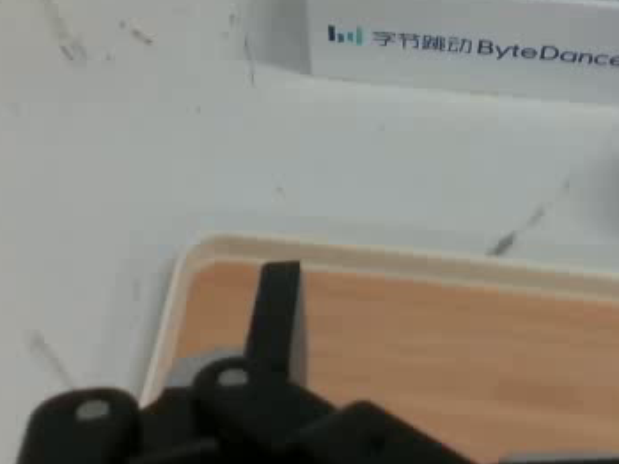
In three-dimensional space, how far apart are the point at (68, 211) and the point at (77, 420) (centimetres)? ~42.7 centimetres
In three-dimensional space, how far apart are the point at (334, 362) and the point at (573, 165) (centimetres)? ~16.3 centimetres
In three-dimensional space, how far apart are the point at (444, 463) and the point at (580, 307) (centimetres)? ~41.1 centimetres
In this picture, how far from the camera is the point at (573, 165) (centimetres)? 54.4 centimetres or so.
